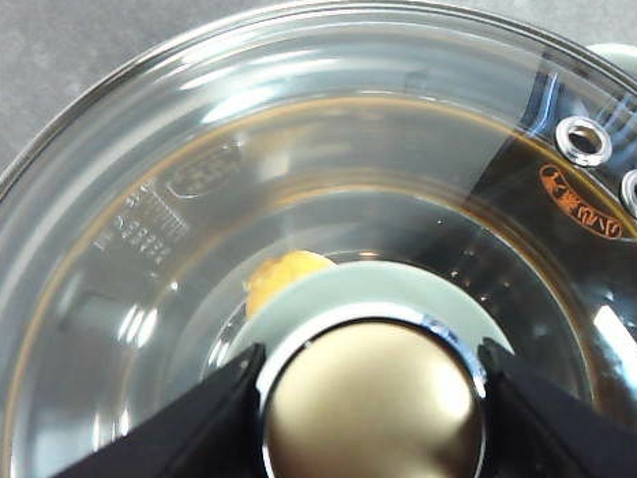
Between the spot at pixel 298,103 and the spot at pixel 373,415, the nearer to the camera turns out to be the spot at pixel 373,415.
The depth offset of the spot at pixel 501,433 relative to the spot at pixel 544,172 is -5.4 cm.
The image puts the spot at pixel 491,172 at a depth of 17.2 cm.
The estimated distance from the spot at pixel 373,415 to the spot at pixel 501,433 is 2.6 cm.
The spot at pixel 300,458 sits 10.6 cm from the camera.
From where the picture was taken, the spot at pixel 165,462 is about 8.7 cm away.
